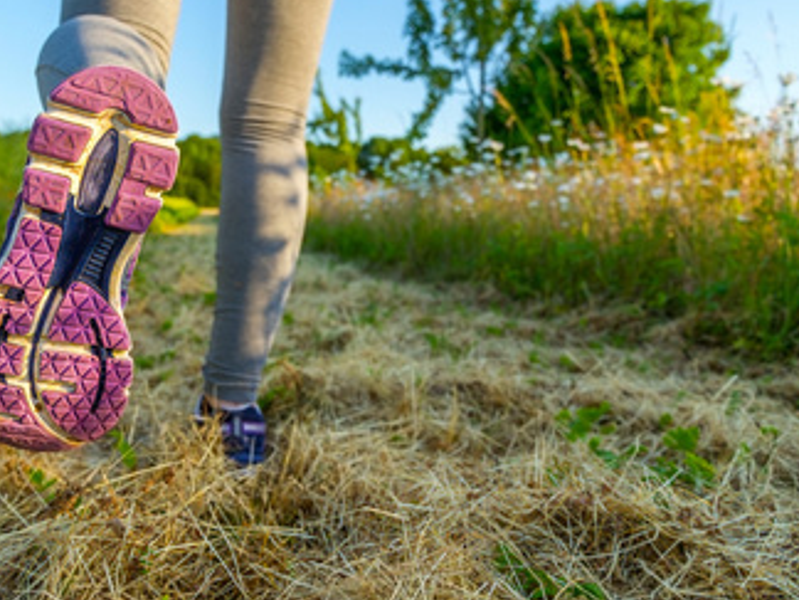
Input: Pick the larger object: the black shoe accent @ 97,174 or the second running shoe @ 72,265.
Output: the second running shoe
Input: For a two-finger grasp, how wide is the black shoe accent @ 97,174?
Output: 2.0 centimeters
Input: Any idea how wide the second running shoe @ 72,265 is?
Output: 8.3 centimeters
